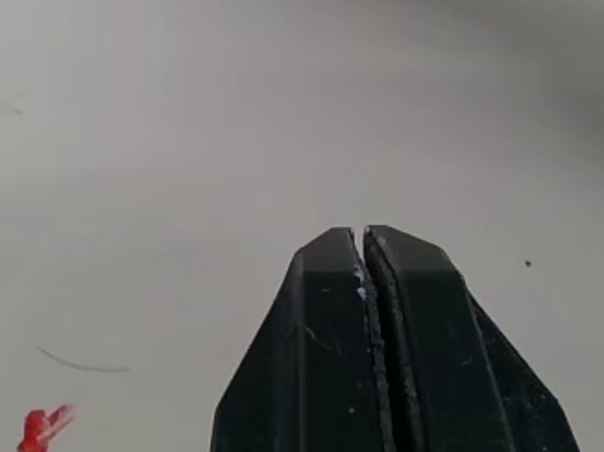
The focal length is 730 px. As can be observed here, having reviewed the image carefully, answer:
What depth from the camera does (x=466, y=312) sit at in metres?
0.072

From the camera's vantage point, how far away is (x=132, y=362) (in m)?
0.160

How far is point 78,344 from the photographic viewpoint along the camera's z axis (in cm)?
16.4

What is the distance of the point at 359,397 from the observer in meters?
0.065

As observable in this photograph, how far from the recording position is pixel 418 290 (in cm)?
7.5

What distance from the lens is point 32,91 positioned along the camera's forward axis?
240 mm

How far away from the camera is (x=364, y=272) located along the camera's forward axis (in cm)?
8.1

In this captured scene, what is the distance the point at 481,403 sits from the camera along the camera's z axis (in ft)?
0.210

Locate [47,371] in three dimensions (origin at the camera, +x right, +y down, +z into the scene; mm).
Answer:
(-56, 32, 160)

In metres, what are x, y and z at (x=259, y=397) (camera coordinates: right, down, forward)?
(-0.004, 0.016, 0.067)

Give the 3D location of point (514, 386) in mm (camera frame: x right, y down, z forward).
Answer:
(20, 15, 68)

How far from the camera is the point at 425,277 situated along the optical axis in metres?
0.076
